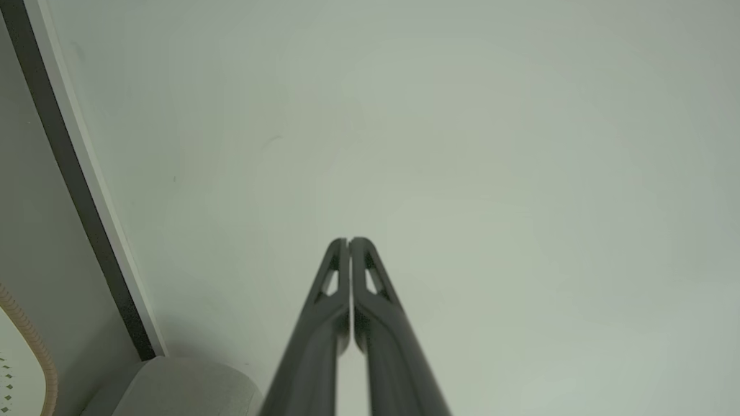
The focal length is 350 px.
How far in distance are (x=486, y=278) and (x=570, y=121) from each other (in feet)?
1.037

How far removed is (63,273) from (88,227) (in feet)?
0.311

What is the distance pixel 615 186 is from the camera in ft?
2.024

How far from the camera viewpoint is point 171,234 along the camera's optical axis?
63.9 cm

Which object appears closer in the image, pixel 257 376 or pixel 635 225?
pixel 635 225

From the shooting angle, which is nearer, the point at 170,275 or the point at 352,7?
the point at 352,7

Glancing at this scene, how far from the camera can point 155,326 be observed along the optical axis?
29.61 inches

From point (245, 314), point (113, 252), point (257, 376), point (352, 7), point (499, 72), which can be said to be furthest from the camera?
point (257, 376)

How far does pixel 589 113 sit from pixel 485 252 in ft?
0.930

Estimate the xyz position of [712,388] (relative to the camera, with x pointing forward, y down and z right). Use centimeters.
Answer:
(86.9, 44.5, 84.5)

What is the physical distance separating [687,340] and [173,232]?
110.3cm

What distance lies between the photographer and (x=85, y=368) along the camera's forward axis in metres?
0.613

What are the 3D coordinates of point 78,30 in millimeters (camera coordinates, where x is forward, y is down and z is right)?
(471, -259, -422)

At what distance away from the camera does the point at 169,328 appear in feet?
2.491

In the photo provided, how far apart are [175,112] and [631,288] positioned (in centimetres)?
89.9

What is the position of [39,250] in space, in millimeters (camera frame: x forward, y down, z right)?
(518, 69, -541)

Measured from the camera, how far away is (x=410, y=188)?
24.03 inches

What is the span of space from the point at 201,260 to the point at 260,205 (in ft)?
0.598

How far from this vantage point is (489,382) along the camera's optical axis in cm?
86.2

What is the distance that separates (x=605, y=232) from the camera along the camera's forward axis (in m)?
0.659

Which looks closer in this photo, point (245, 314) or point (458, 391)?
point (245, 314)

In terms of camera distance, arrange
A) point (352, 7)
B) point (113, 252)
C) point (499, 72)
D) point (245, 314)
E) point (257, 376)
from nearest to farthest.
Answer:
1. point (352, 7)
2. point (499, 72)
3. point (113, 252)
4. point (245, 314)
5. point (257, 376)

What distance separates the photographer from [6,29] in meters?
0.453
